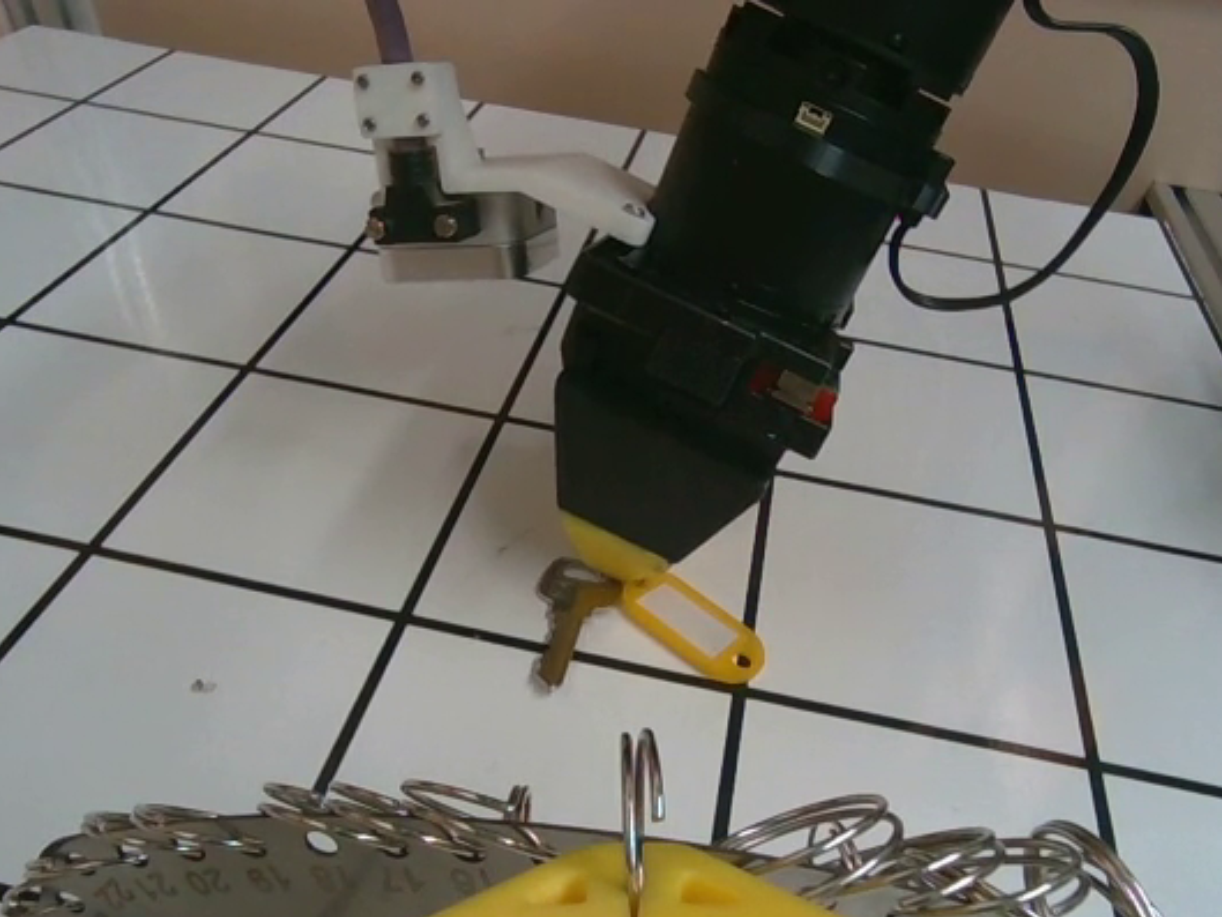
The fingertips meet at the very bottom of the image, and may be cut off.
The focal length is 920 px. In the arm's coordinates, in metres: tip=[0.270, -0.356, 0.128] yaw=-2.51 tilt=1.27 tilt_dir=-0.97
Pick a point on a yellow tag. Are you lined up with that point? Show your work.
Yellow tag: at (664, 606)
Spot straight below the gripper: below the picture
Error right in the picture: about 0.020 m
Error up in the picture: about 0.148 m
Picture right, in the arm's axes = (cos(yaw), sin(yaw)) = (cos(-2.51), sin(-2.51)) = (-0.807, -0.590)
Picture up, in the arm's axes = (-sin(yaw), cos(yaw)) = (0.590, -0.807)
Move = error right * picture right + error up * picture up = 0.020 * (-0.807, -0.590) + 0.148 * (0.590, -0.807) = (0.071, -0.131) m
Goal = tip + move = (0.270, -0.356) + (0.071, -0.131) = (0.341, -0.487) m
Length of the move = sqrt(0.071^2 + (-0.131)^2) = 0.149 m
Lined up (within 0.02 m)? 0.149 >= 0.02, so no
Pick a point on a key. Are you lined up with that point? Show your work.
Key: at (571, 587)
Spot straight below the gripper: below the picture
Error right in the picture: about -0.009 m
Error up in the picture: about 0.153 m
Picture right, in the arm's axes = (cos(yaw), sin(yaw)) = (cos(-2.51), sin(-2.51)) = (-0.807, -0.590)
Picture up, in the arm's axes = (-sin(yaw), cos(yaw)) = (0.590, -0.807)
Move = error right * picture right + error up * picture up = -0.009 * (-0.807, -0.590) + 0.153 * (0.590, -0.807) = (0.098, -0.118) m
Goal = tip + move = (0.270, -0.356) + (0.098, -0.118) = (0.368, -0.474) m
Length of the move = sqrt(0.098^2 + (-0.118)^2) = 0.153 m
Lined up (within 0.02 m)? 0.153 >= 0.02, so no
